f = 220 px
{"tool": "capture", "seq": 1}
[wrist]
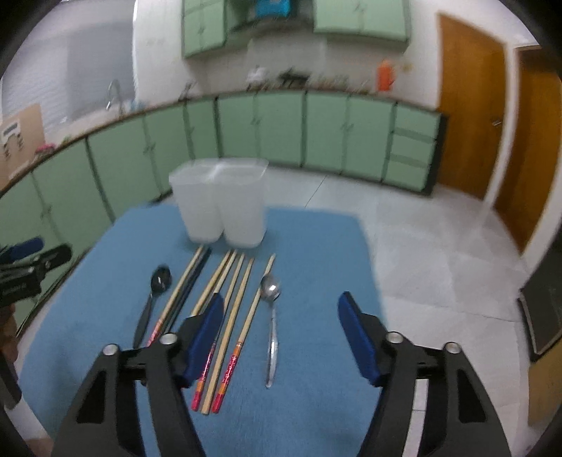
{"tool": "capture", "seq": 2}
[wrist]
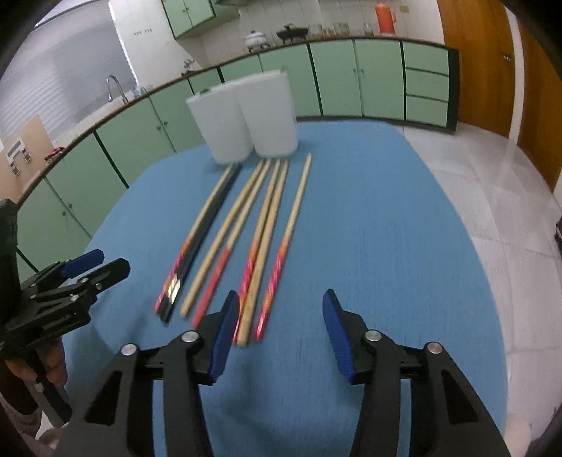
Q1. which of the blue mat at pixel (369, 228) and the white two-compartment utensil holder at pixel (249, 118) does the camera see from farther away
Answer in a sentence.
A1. Of the two, the blue mat at pixel (369, 228) and the white two-compartment utensil holder at pixel (249, 118), the farther is the white two-compartment utensil holder.

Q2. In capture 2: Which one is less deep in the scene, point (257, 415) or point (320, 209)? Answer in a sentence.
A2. In the depth comparison of point (257, 415) and point (320, 209), the closer one is point (257, 415).

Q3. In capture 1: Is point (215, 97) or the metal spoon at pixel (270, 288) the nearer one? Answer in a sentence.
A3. Comparing point (215, 97) with the metal spoon at pixel (270, 288), the nearer to the camera is the metal spoon at pixel (270, 288).

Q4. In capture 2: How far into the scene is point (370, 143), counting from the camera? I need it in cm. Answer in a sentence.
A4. Seen from the camera, point (370, 143) lies at a depth of 27.5 cm.

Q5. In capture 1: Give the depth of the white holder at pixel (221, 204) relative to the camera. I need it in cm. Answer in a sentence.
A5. In camera coordinates, the white holder at pixel (221, 204) has a depth of 30.9 cm.

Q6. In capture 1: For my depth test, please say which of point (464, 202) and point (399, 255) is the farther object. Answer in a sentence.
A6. Seen from the camera, of point (464, 202) and point (399, 255) the further one is point (464, 202).

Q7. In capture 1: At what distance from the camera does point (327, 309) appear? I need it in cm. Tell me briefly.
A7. The camera is separated from point (327, 309) by 25.5 cm.

